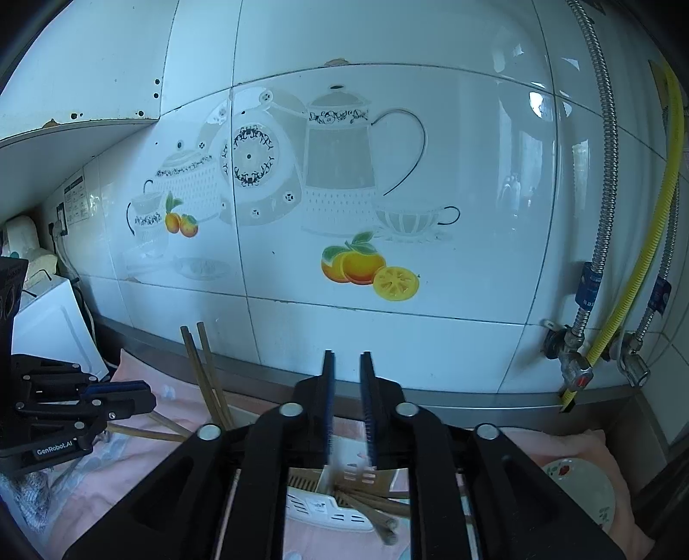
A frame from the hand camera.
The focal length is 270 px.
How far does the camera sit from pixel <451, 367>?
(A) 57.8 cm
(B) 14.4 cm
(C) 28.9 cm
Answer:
(C) 28.9 cm
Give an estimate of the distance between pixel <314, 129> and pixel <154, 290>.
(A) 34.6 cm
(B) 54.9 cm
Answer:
(A) 34.6 cm
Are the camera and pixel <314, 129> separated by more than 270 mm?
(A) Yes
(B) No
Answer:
(B) No
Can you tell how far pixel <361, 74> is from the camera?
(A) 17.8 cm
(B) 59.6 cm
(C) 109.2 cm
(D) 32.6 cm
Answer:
(A) 17.8 cm
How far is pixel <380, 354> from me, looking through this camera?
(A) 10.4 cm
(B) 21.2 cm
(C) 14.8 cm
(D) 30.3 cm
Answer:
(D) 30.3 cm
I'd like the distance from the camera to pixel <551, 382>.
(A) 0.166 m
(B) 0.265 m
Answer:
(B) 0.265 m
